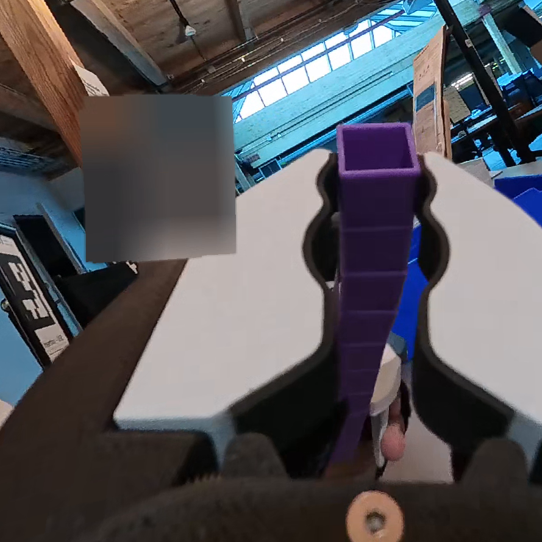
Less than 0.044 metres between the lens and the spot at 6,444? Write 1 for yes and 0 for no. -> 0
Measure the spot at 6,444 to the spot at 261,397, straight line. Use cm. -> It's about 3.1 centimetres.
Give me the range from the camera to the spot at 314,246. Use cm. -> Estimated at 9.8 centimetres.
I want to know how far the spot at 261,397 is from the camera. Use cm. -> Somewhere near 7.3 centimetres.
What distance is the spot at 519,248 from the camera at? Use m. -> About 0.087 metres from the camera.
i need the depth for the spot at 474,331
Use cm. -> Approximately 7.5 centimetres.
